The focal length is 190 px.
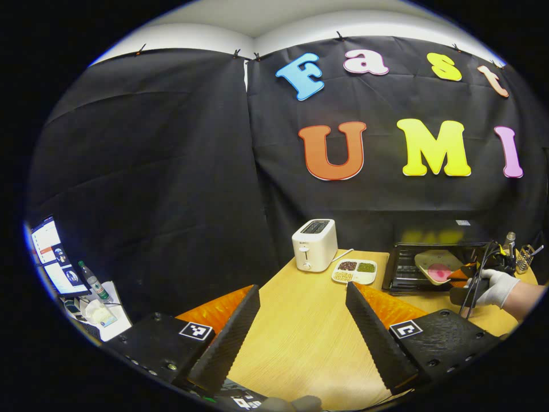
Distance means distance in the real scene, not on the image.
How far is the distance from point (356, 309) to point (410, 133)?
825mm

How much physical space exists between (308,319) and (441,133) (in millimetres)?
950

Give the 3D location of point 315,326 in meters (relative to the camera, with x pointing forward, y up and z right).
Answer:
(0.368, -0.354, 0.092)

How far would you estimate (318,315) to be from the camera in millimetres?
408

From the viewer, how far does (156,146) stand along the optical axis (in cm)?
55.8

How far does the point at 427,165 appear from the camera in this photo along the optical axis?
1.821ft

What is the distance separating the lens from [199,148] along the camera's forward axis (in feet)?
2.21

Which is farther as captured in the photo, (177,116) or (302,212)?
(302,212)

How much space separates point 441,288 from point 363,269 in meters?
0.29

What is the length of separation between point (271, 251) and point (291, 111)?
0.83 m

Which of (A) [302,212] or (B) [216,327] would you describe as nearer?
(B) [216,327]

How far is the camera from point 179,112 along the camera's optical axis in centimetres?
58.4

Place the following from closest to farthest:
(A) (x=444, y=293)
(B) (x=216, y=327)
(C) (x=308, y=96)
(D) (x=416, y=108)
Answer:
(B) (x=216, y=327), (A) (x=444, y=293), (D) (x=416, y=108), (C) (x=308, y=96)

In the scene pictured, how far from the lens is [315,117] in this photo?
0.75 m

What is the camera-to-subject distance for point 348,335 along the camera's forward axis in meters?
0.31

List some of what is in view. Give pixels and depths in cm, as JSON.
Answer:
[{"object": "white toaster", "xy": [314, 245], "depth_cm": 58.1}, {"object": "wooden table", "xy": [306, 344], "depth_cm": 31.2}, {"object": "plate", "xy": [436, 266], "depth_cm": 35.4}, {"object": "black electric oven", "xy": [437, 233], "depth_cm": 35.6}]

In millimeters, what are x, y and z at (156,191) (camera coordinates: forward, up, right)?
(585, 61, -450)

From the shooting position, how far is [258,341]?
340 mm
